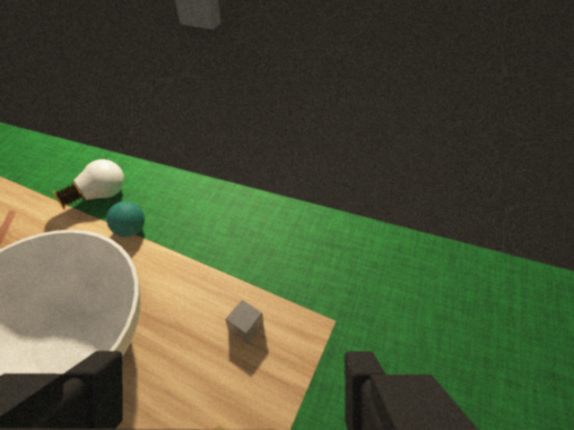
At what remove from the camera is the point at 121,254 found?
35.0 cm

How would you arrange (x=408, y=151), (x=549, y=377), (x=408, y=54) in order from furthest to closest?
(x=408, y=54) > (x=408, y=151) > (x=549, y=377)

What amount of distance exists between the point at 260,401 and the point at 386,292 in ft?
0.53

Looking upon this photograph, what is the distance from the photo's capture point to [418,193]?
5.576ft

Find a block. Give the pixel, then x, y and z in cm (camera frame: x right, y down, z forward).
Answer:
[245, 321], at (-3.8, 9.6, 35.0)

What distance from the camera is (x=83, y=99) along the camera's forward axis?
7.127 ft

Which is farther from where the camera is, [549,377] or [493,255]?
[493,255]

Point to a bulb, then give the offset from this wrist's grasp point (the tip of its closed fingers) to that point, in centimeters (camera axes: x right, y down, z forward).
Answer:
(92, 184), offset (-20.5, -9.8, 30.9)

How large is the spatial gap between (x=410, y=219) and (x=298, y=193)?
19.08 inches

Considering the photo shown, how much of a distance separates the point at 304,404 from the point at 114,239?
272 mm

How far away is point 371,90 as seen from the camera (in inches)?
87.44

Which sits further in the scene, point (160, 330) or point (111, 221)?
point (111, 221)

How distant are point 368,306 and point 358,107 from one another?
6.196ft

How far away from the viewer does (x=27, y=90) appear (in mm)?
2238

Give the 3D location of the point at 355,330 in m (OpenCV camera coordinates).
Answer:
(0.065, 0.110, 0.370)

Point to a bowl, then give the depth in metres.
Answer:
(65, 301), 0.382 metres

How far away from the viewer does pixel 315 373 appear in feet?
1.13

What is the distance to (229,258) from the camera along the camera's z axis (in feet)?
1.39

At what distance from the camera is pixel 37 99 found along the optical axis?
2174mm

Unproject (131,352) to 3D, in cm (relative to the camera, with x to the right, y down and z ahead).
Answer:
(-14.3, 12.6, 35.6)

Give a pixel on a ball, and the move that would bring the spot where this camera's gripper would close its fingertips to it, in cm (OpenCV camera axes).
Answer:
(126, 219), offset (-15.2, -5.8, 27.5)
